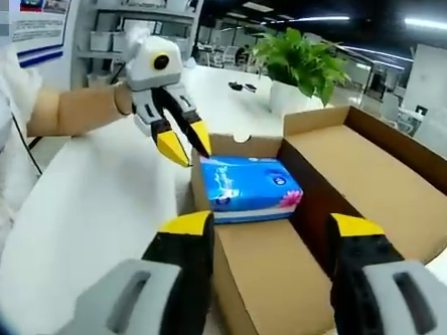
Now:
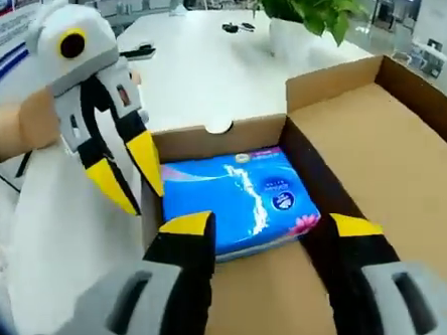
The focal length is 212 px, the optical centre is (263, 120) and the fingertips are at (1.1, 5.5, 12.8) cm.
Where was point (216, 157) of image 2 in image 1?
[235, 157]
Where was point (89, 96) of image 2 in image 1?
[157, 97]
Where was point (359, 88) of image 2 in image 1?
[334, 127]
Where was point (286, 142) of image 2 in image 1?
[282, 155]
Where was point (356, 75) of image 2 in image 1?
[332, 117]
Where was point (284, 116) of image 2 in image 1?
[281, 138]
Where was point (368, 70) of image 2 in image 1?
[340, 115]
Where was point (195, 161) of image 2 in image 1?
[221, 157]
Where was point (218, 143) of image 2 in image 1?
[238, 149]
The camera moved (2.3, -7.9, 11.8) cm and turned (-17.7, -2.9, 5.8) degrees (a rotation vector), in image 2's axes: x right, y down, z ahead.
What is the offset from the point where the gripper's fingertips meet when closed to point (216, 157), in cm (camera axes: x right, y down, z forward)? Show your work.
Match in image 1: (235, 157)
Lens distortion: small
Without the rotation = (235, 157) rotated by (17.7, 2.9, -5.8) degrees = (247, 93)
Disparity in y = 93 − 157 = -64 px
Pixels from centre = 93 − 120 = -27 px
Depth = (focal length × move down − pixels from centre × move ahead) / disparity = (212 × (-7.9) − (-27) × 11.8) / (-64) = (-1674.8 − (-318.6)) / (-64) = -1356.2 / (-64) = 21.2 cm
Right of the camera ≈ -4.8 cm
Down from the camera ≈ 3.8 cm
Offset = (right, down, depth) − fingertips = (-4.8, 3.8, 21.2) − (1.1, 5.5, 12.8) = (-5.9, -1.7, 8.4) cm
If I closed now, would that point be between the fingertips? no
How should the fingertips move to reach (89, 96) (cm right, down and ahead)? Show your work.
Match in image 1: (157, 97)
Lens distortion: too large to triangulate
Estimated depth ≈ 14.3 cm
Right of the camera ≈ -15.9 cm
Down from the camera ≈ -2.2 cm
Offset = (right, down, depth) − fingertips = (-15.9, -2.2, 14.3) − (1.1, 5.5, 12.8) = (-17.0, -7.7, 1.5) cm
If I closed now, would that point be between the fingertips? no
